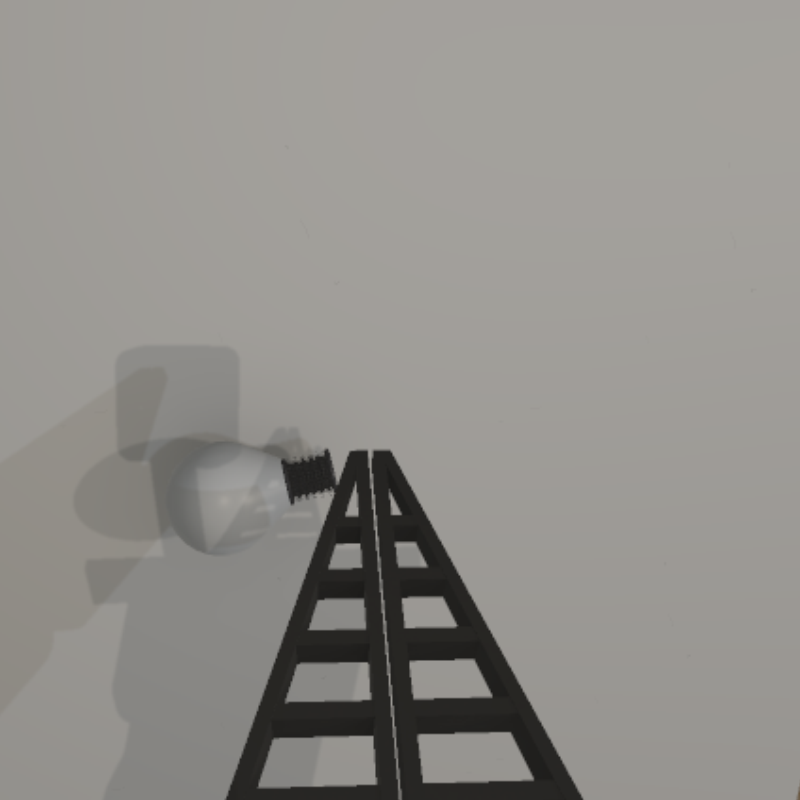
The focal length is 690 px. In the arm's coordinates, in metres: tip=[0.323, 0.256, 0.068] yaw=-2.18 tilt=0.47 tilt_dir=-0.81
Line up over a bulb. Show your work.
Bulb: at (238, 495)
Where the gripper would land: (310, 332)
Gap right in the image ≈ -0.027 m
Gap up in the image ≈ -0.045 m
Image right, in the arm's axes = (cos(yaw), sin(yaw)) = (cos(-2.18), sin(-2.18)) = (-0.572, -0.820)
Image up, in the arm's axes = (-sin(yaw), cos(yaw)) = (0.820, -0.572)
Move = gap right × image right + gap up × image up = -0.027 × (-0.572, -0.820) + (-0.045) × (0.820, -0.572) = (-0.021, 0.048) m
New position = tip + move = (0.323, 0.256) + (-0.021, 0.048) = (0.302, 0.304) m
Distance to move = √((-0.021)² + 0.048²) = 0.052 m
Lined up already (within 0.02 m)? 0.052 ≥ 0.02, so no
